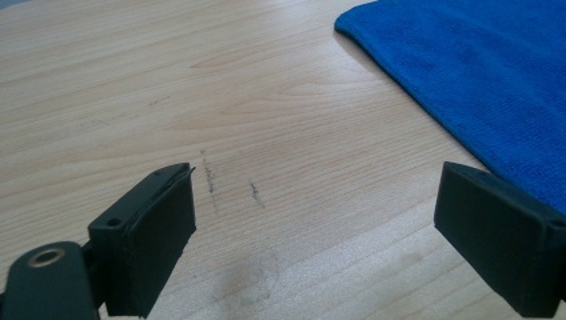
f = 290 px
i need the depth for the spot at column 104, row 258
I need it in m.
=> about 0.063 meters
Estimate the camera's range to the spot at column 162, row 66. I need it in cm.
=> about 21.6 centimeters
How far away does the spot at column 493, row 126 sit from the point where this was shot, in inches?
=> about 6.5 inches
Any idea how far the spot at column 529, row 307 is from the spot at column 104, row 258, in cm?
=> about 9.6 centimeters
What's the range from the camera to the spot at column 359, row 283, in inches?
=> about 4.8 inches
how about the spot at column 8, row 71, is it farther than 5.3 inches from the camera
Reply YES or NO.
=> YES
